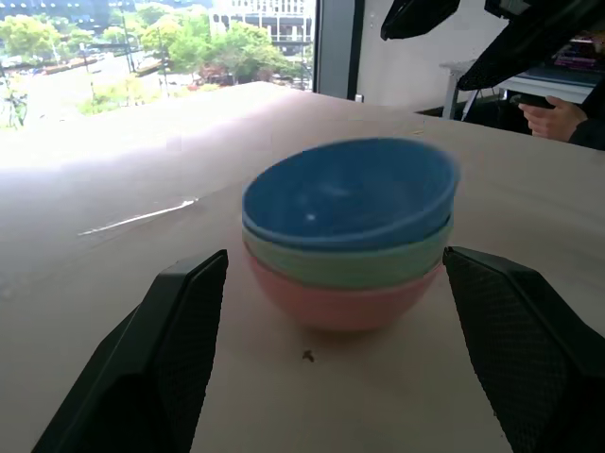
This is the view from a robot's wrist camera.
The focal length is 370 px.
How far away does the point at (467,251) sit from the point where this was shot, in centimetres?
~9.6 cm.
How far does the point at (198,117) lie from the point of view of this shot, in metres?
~0.614 m.
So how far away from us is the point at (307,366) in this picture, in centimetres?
~20.7 cm.
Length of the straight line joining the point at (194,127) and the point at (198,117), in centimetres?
~5.4 cm.
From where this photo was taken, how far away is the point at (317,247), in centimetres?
~17.6 cm.
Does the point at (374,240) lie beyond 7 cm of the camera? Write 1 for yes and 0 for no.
1
